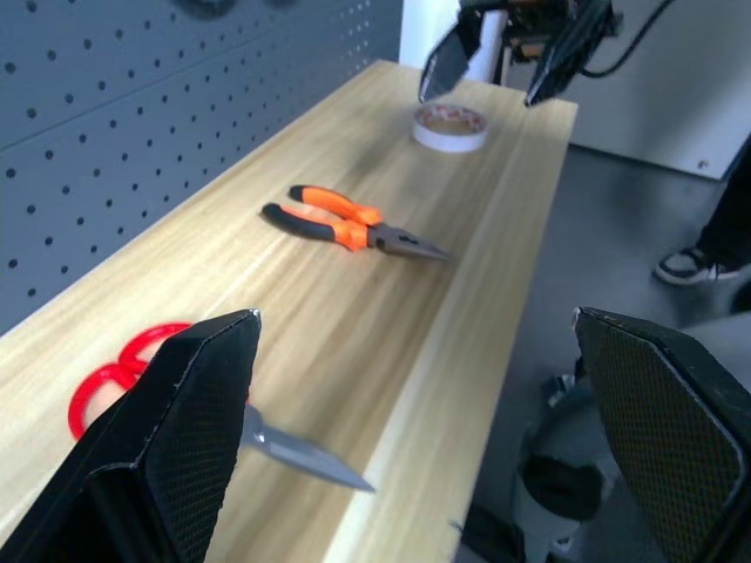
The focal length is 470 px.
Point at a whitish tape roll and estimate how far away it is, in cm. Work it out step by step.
Location: (444, 128)
Endpoints: (413, 128), (486, 128)
Apparent span = 486 - 413 = 73 px
Real span ~ 8.2 cm
Depth = focal length * real span / apparent span = 470 * 8.2 / 73 = 52.8 cm
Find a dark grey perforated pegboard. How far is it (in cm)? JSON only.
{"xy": [134, 100], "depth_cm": 31.2}
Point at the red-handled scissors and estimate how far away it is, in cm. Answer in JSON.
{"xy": [129, 368], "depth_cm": 26.5}
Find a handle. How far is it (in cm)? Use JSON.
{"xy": [317, 196], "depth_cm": 39.1}
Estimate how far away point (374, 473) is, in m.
0.240
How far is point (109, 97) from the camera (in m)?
0.295
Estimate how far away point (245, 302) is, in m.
0.317
